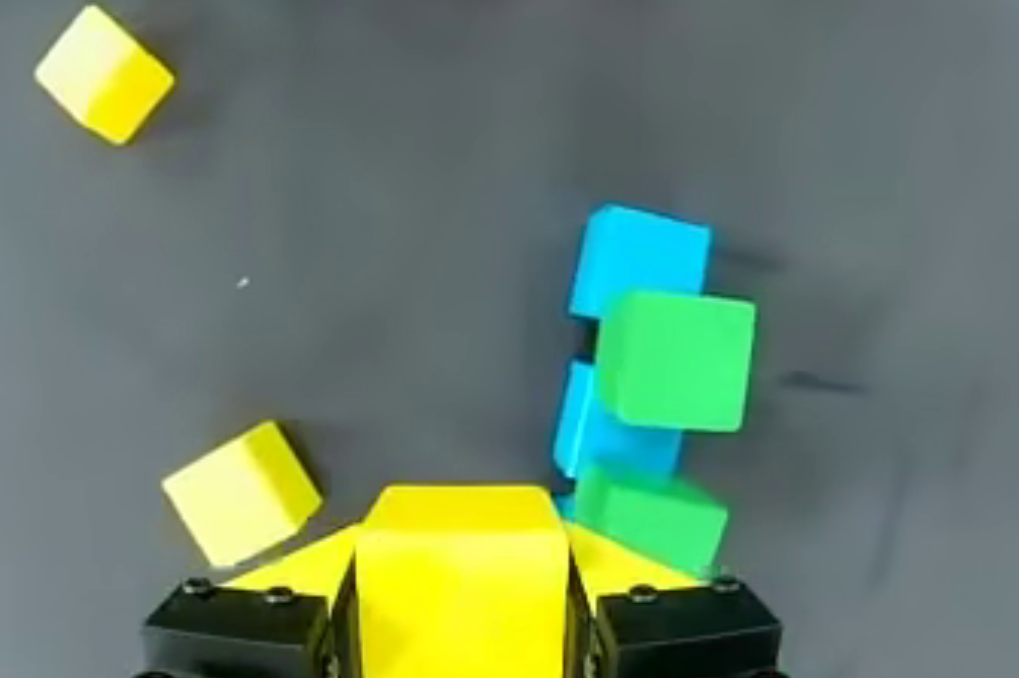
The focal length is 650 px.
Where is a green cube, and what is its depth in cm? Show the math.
Position in the image: (670, 360)
Edges: (667, 427), (679, 297)
Size in the image = √((679 - 667)² + (427 - 297)²) = 131 px
Real size ≈ 2.8 cm
Depth = focal length × real size / size in the image = 650 × 2.8 / 131 = 13.9 cm
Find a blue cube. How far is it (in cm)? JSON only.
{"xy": [631, 247], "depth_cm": 16.2}
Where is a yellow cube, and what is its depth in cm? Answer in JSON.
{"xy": [95, 71], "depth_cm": 16.2}
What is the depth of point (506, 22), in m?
0.194
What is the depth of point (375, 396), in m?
0.189
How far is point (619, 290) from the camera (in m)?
0.162
